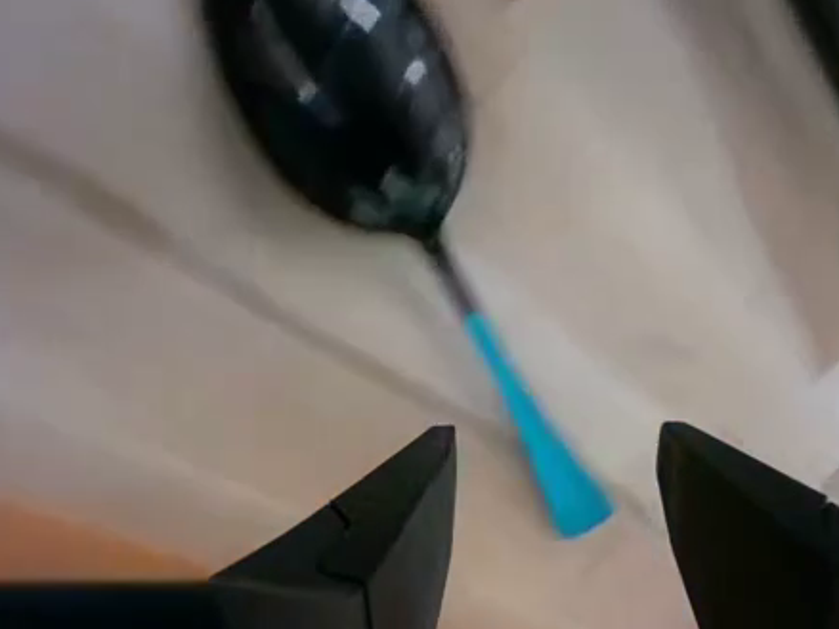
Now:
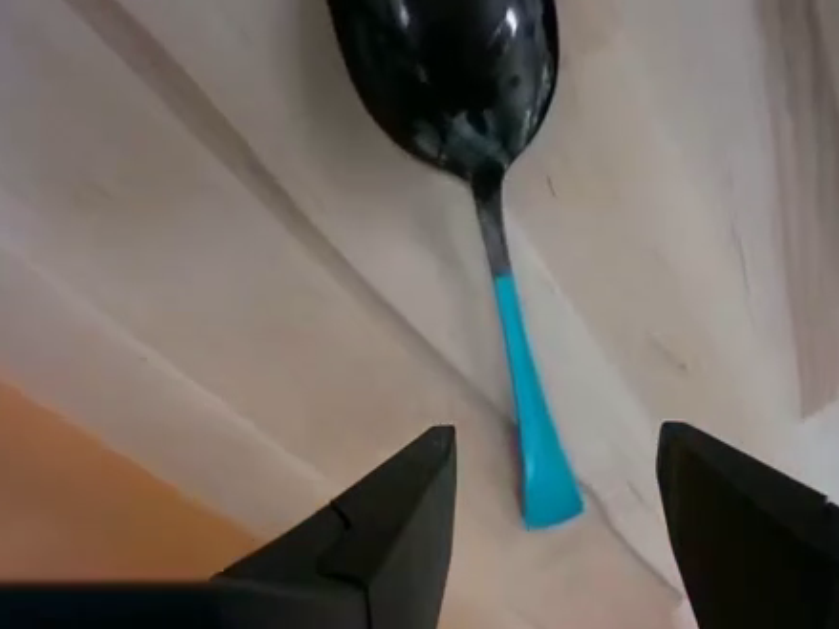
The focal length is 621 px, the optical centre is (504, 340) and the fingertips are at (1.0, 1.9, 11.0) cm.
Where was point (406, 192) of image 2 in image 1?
[355, 258]
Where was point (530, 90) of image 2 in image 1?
[449, 134]
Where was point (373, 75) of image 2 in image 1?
[291, 162]
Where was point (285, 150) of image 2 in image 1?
[229, 244]
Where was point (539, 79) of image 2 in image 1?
[454, 121]
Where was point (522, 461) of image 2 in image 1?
[538, 476]
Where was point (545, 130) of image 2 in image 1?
[475, 165]
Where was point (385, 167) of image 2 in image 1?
[328, 239]
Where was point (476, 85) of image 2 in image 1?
[400, 139]
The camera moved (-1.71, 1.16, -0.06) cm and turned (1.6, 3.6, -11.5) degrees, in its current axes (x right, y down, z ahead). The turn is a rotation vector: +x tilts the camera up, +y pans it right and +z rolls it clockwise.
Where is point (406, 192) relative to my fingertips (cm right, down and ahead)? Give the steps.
Match in image 1: (355, 258)
Lens distortion: small
Without the rotation = (355, 258) rotated by (-1.6, -3.6, 11.5) degrees = (332, 242)
Parallax in x = 332 − 406 = -74 px
Pixels from centre = 332 − 504 = -172 px
Depth = (focal length × move right − pixels from centre × move ahead) / parallax = (621 × (-1.71) − (-172) × (-0.06)) / (-74) = (-1061.91 − 10.32) / (-74) = -1072.23 / (-74) = 14.5 cm
Right of the camera = (x − centre x) × depth / focal length = (406 − 504) × 14.5 / 621 = -2.3 cm
Down from the camera = (y − centre y) × depth / focal length = (192 − 340) × 14.5 / 621 = -3.5 cm
From the fingertips = (right, down, depth) − fingertips = (-2.3, -3.5, 14.5) − (1.0, 1.9, 11.0) = (-3.3, -5.4, 3.5) cm
Between the fingers? no
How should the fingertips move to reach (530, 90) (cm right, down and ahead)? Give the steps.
Match in image 1: (449, 134)
Lens distortion: small
Without the rotation = (449, 134) rotated by (-1.6, -3.6, 11.5) degrees = (451, 141)
Parallax in x = 451 − 530 = -79 px
Pixels from centre = 451 − 504 = -53 px
Depth = (focal length × move right − pixels from centre × move ahead) / parallax = (621 × (-1.71) − (-53) × (-0.06)) / (-79) = (-1061.91 − 3.18) / (-79) = -1065.09 / (-79) = 13.5 cm
Right of the camera = (x − centre x) × depth / focal length = (530 − 504) × 13.5 / 621 = 0.6 cm
Down from the camera = (y − centre y) × depth / focal length = (90 − 340) × 13.5 / 621 = -5.4 cm
From the fingertips = (right, down, depth) − fingertips = (0.6, -5.4, 13.5) − (1.0, 1.9, 11.0) = (-0.4, -7.3, 2.5) cm
Between the fingers? no
